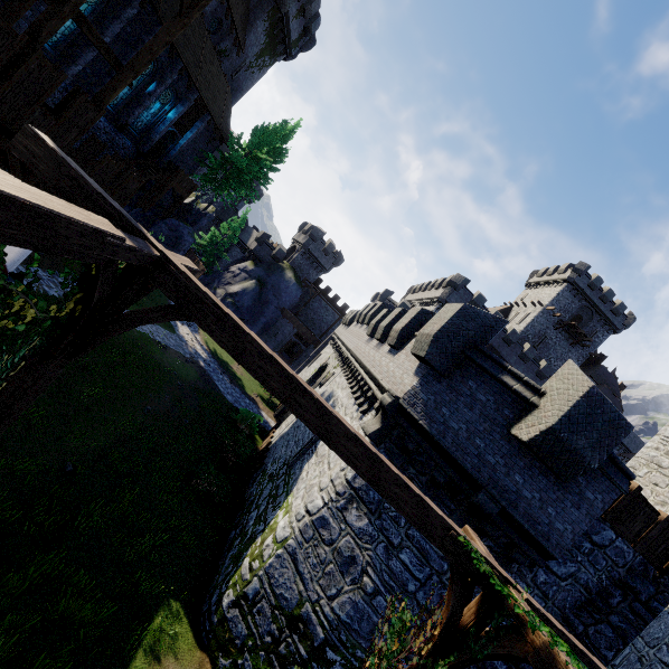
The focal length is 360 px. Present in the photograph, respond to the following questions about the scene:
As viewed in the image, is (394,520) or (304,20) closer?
(394,520)

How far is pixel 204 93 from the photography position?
2630 cm

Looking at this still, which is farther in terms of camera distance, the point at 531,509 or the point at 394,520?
the point at 394,520

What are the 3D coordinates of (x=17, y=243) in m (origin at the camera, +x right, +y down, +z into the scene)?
(-2.02, -0.58, 2.32)

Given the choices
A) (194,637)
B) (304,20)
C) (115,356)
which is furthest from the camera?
(304,20)

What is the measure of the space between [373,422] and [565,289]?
5031 centimetres

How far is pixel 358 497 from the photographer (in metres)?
9.60

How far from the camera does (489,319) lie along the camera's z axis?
9377mm

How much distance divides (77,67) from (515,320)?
176 feet

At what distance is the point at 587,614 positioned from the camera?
894 cm

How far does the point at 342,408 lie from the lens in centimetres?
1526

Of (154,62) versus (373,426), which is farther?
(154,62)

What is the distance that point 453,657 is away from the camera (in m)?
4.38

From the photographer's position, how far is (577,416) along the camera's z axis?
721cm

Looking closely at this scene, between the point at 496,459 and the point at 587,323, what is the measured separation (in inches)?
2070

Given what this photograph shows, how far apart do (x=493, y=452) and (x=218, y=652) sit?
29.4ft

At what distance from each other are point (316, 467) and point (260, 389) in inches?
835

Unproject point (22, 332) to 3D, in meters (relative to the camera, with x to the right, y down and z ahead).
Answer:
(-9.45, -0.03, 11.02)

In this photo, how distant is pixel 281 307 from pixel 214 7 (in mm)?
30748

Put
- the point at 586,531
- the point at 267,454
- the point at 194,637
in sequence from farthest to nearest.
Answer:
1. the point at 267,454
2. the point at 194,637
3. the point at 586,531

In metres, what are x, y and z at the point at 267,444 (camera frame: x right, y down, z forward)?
(-3.97, 6.62, 21.37)

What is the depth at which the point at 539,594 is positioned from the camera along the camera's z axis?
29.8ft

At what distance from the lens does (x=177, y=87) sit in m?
24.4
